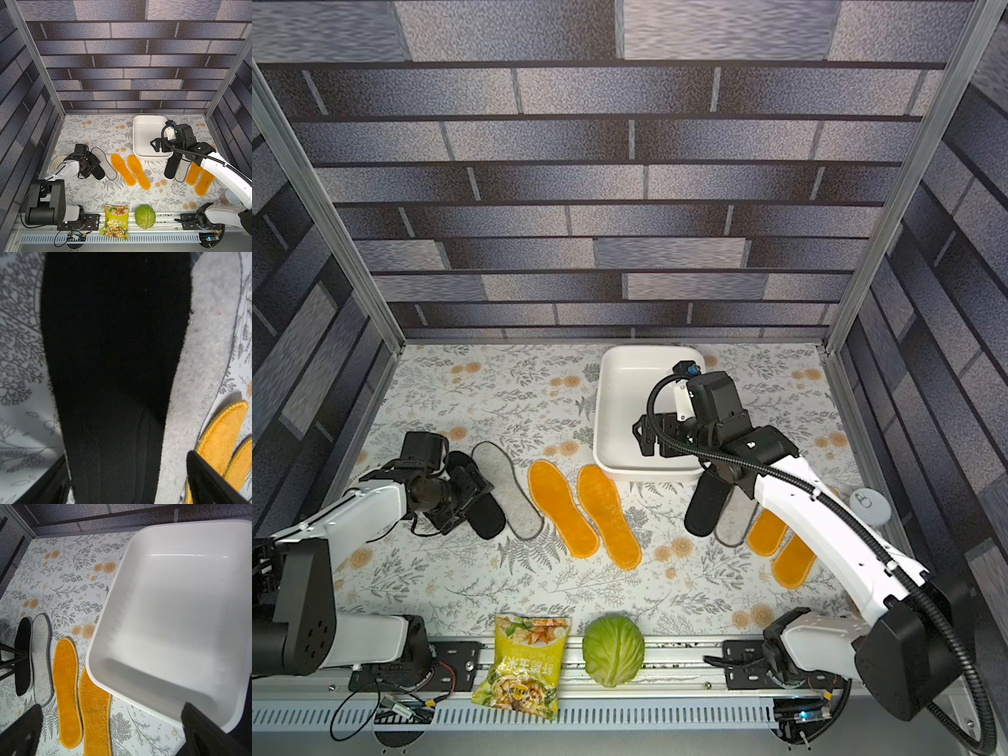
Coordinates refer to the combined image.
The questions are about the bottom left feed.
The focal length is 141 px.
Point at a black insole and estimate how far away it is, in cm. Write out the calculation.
Pixel: (23, 639)
Opposite edges: (21, 695), (23, 618)
Size in the image = √((23 - 21)² + (695 - 618)²) = 77 px
Real size ≈ 23.2 cm
Depth = focal length × real size / size in the image = 141 × 23.2 / 77 = 42.5 cm
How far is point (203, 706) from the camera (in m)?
0.233
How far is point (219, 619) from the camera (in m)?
0.277
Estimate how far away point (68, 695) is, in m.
0.331
